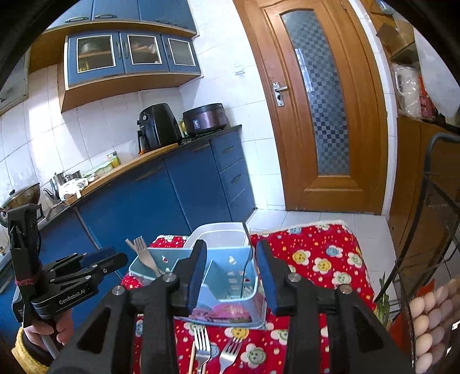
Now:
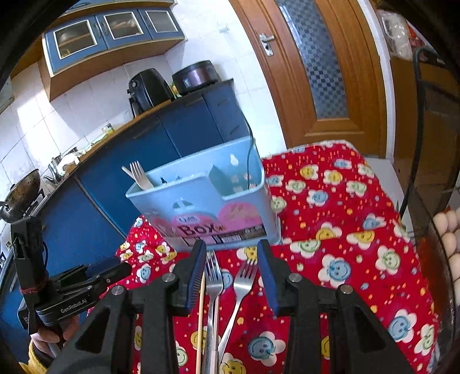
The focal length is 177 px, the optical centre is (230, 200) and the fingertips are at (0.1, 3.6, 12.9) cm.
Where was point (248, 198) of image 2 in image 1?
[241, 303]
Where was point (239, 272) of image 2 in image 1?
[225, 347]
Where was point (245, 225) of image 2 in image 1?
[234, 316]
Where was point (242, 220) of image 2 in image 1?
[233, 313]
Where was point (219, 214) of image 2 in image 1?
[214, 307]
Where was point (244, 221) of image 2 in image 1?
[234, 313]
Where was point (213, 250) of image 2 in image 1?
[204, 325]
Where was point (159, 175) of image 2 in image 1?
[160, 253]
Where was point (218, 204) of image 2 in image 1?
[213, 302]
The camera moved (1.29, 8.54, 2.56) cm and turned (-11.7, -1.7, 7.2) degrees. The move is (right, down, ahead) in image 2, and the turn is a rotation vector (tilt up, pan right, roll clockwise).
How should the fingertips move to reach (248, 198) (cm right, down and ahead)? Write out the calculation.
Match in image 1: (241, 303)
Lens distortion: too large to triangulate
Estimated depth ≈ 19.0 cm
Right of the camera = (x − centre x) × depth ÷ focal length = (248 − 230) × 19.0 ÷ 177 = 1.9 cm
Down from the camera = (y − centre y) × depth ÷ focal length = (198 − 200) × 19.0 ÷ 177 = -0.2 cm
From the fingertips = (right, down, depth) − fingertips = (1.9, -0.2, 19.0) − (0.1, 3.6, 12.9) = (1.8, -3.8, 6.1) cm
If I closed now, would that point be between the fingertips? no
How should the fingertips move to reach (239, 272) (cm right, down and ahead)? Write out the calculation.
Match in image 1: (225, 347)
Lens distortion: too large to triangulate
Estimated depth ≈ 21.5 cm
Right of the camera ≈ 1.1 cm
Down from the camera ≈ 9.3 cm
From the fingertips = (right, down, depth) − fingertips = (1.1, 9.3, 21.5) − (0.1, 3.6, 12.9) = (1.0, 5.7, 8.6) cm
If I closed now, would that point be between the fingertips? no
